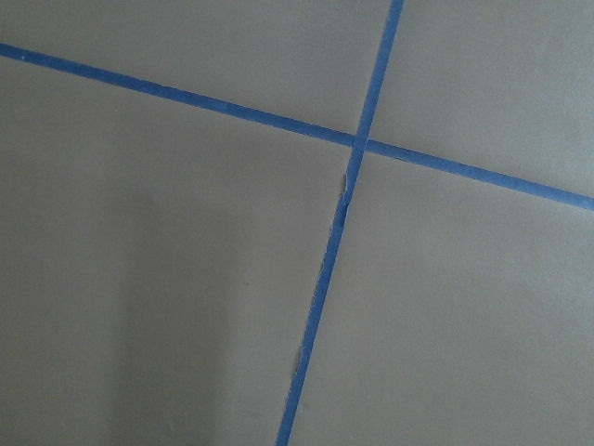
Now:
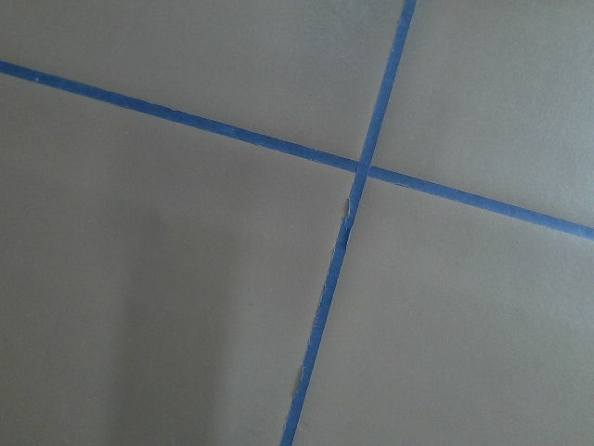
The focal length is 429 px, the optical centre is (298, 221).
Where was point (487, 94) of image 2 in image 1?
[488, 62]
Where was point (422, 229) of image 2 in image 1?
[422, 204]
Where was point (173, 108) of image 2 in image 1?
[162, 84]
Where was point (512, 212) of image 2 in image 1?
[516, 184]
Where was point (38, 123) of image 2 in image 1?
[25, 102]
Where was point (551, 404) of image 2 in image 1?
[558, 382]
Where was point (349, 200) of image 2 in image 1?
[346, 175]
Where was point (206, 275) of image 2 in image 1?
[201, 255]
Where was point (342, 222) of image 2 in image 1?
[340, 198]
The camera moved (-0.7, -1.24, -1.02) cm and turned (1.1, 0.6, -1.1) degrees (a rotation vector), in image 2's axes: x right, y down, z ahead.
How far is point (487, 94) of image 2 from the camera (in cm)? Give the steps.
In image 1: (488, 62)
Lens distortion: small
Without the rotation = (488, 62) rotated by (-1.1, -0.6, 1.1) degrees = (484, 76)
Shift in y = 76 - 94 = -18 px
Pixels from centre = 76 - 221 = -145 px
Depth = (focal length * move down - pixels from centre * move ahead) / shift = (429 * (-1.24) - (-145) * (-1.02)) / (-18) = (-531.96 - 147.9) / (-18) = -679.86 / (-18) = 37.8 cm
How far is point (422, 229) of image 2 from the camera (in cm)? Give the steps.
In image 1: (422, 204)
Lens distortion: small
Without the rotation = (422, 204) rotated by (-1.1, -0.6, 1.1) degrees = (417, 215)
Shift in y = 215 - 229 = -14 px
Pixels from centre = 215 - 221 = -6 px
Depth = (focal length * move down - pixels from centre * move ahead) / shift = (429 * (-1.24) - (-6) * (-1.02)) / (-14) = (-531.96 - 6.12) / (-14) = -538.08 / (-14) = 38.4 cm
